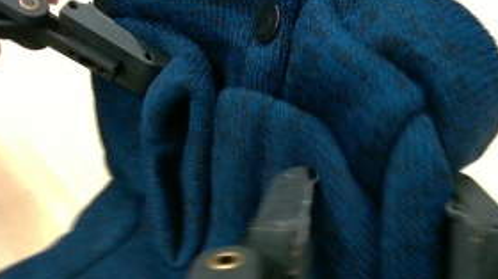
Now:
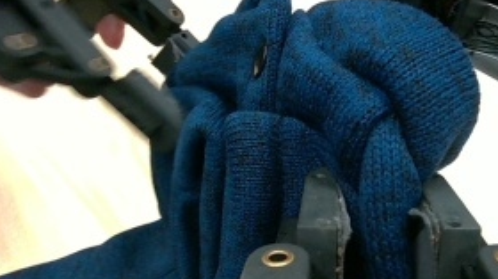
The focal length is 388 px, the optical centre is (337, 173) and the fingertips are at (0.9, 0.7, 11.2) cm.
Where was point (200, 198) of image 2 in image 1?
[183, 158]
